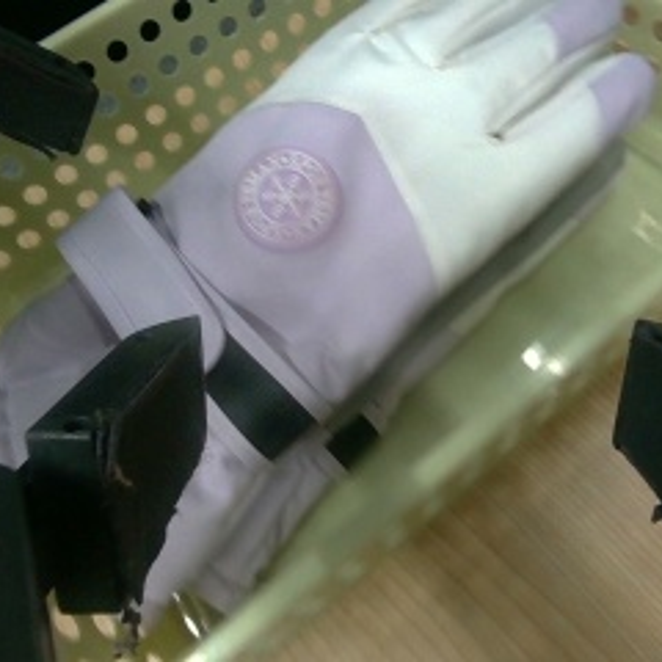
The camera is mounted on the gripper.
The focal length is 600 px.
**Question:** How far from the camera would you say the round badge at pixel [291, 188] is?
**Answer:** 17.2 centimeters

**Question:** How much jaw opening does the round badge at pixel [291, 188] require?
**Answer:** 3.0 centimeters

